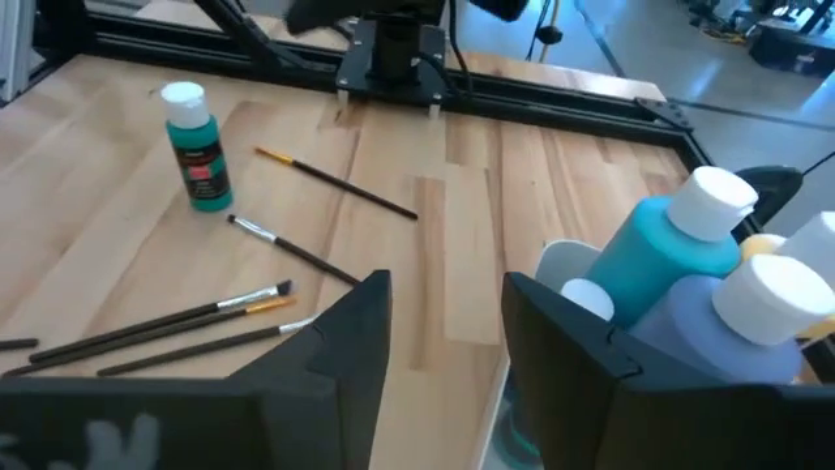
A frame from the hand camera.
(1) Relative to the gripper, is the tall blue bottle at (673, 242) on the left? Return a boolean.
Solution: False
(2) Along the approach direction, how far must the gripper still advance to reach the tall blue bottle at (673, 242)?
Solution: 80 mm
